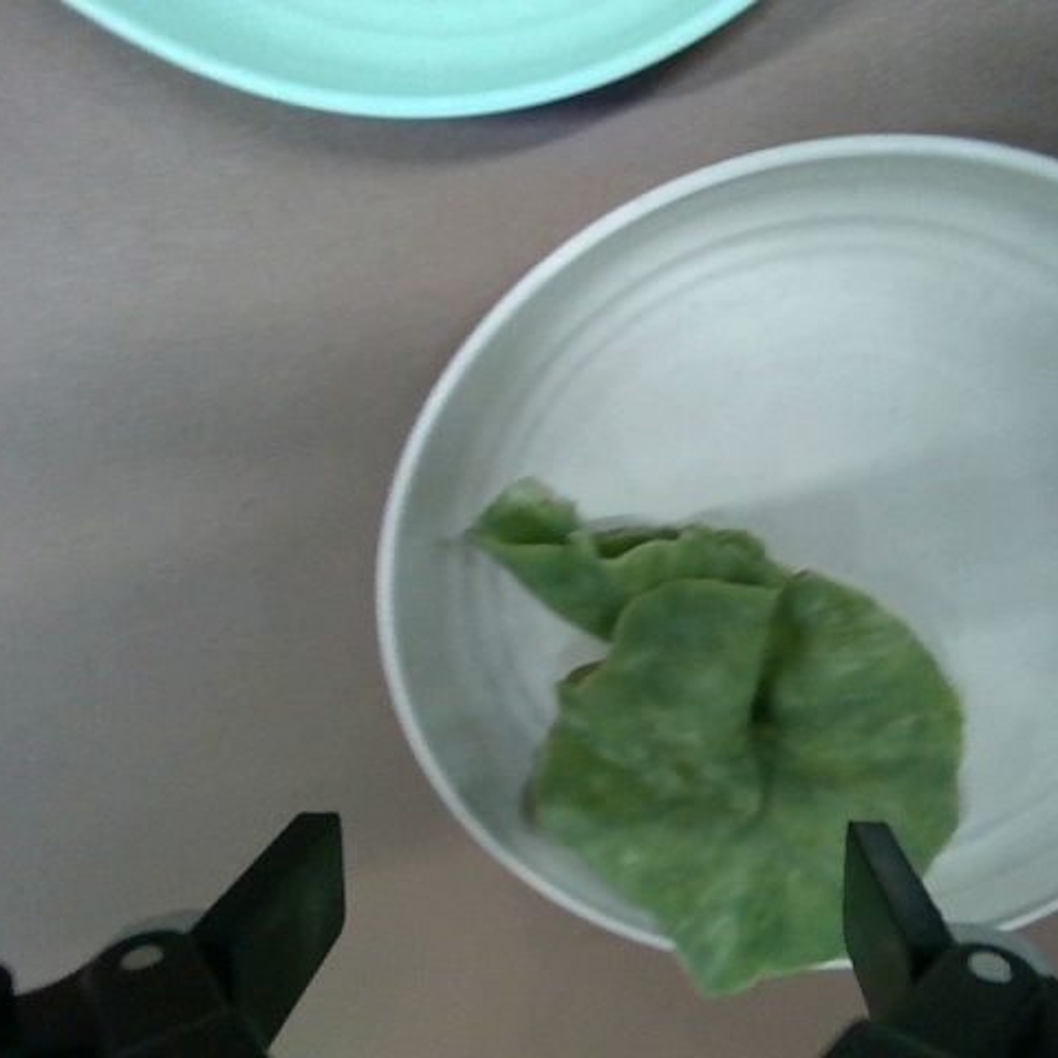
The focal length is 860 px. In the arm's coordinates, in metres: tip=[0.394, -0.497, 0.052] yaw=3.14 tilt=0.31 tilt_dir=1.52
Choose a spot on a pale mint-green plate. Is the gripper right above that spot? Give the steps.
Pale mint-green plate: at (400, 45)
Spot straight below the gripper: (606, 731)
Error right in the picture ≈ -0.030 m
Error up in the picture ≈ 0.144 m
Picture right, in the arm's axes = (cos(yaw), sin(yaw)) = (cos(3.14), sin(3.14)) = (-1.000, 0.002)
Picture up, in the arm's axes = (-sin(yaw), cos(yaw)) = (-0.002, -1.000)
Move = error right · picture right + error up · picture up = -0.030 · (-1.000, 0.002) + 0.144 · (-0.002, -1.000) = (0.030, -0.144) m
Target = tip + move = (0.394, -0.497) + (0.030, -0.144) = (0.424, -0.641) m
Length of the move = √(0.030² + (-0.144)²) = 0.147 m
Lined up (within 0.02 m)? 0.147 ≥ 0.02, so no
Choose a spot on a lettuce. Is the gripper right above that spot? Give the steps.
Lettuce: at (752, 750)
Spot straight below the gripper: (606, 731)
Error right in the picture ≈ 0.034 m
Error up in the picture ≈ -0.004 m
Picture right, in the arm's axes = (cos(yaw), sin(yaw)) = (cos(3.14), sin(3.14)) = (-1.000, 0.002)
Picture up, in the arm's axes = (-sin(yaw), cos(yaw)) = (-0.002, -1.000)
Move = error right · picture right + error up · picture up = 0.034 · (-1.000, 0.002) + (-0.004) · (-0.002, -1.000) = (-0.034, 0.004) m
Target = tip + move = (0.394, -0.497) + (-0.034, 0.004) = (0.360, -0.493) m
Length of the move = √((-0.034)² + 0.004²) = 0.034 m
Lined up (within 0.02 m)? 0.034 ≥ 0.02, so no
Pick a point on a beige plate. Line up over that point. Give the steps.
Beige plate: at (1039, 331)
Spot straight below the gripper: (606, 731)
Error right in the picture ≈ 0.092 m
Error up in the picture ≈ 0.091 m
Picture right, in the arm's axes = (cos(yaw), sin(yaw)) = (cos(3.14), sin(3.14)) = (-1.000, 0.002)
Picture up, in the arm's axes = (-sin(yaw), cos(yaw)) = (-0.002, -1.000)
Move = error right · picture right + error up · picture up = 0.092 · (-1.000, 0.002) + 0.091 · (-0.002, -1.000) = (-0.092, -0.091) m
Target = tip + move = (0.394, -0.497) + (-0.092, -0.091) = (0.302, -0.588) m
Length of the move = √((-0.092)² + (-0.091)²) = 0.129 m
Lined up already (within 0.02 m)? 0.129 ≥ 0.02, so no
